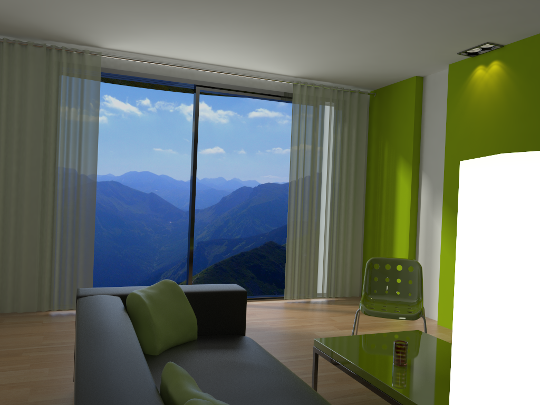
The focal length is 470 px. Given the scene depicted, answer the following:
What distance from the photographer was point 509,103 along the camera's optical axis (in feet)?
13.3

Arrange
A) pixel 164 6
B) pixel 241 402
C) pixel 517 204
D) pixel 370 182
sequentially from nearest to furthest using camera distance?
pixel 517 204 < pixel 241 402 < pixel 164 6 < pixel 370 182

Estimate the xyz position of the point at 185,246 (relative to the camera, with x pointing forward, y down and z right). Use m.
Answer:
(11.38, 1.06, -2.06)

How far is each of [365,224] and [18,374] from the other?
13.8ft

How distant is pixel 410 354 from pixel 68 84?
12.9 feet

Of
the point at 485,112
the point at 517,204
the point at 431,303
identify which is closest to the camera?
the point at 517,204

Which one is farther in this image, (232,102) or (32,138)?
(232,102)

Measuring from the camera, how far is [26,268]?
4.46 m

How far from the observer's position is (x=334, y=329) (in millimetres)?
4394

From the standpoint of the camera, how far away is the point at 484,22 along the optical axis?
362cm

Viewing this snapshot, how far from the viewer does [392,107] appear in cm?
556

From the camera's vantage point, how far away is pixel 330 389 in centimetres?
299

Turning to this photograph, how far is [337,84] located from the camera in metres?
5.72

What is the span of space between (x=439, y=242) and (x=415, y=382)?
2.89m

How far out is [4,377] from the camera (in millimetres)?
2970

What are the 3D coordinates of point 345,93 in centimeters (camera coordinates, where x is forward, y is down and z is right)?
(576, -134, 93)

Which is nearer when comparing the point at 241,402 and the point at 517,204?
the point at 517,204

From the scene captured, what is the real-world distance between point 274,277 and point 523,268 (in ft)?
37.4

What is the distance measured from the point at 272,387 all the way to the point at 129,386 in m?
0.85

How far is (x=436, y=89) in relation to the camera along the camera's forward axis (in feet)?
16.5

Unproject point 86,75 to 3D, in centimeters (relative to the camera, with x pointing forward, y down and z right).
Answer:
(461, -125, -181)

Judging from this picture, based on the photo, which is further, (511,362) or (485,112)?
(485,112)

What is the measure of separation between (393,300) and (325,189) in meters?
2.11
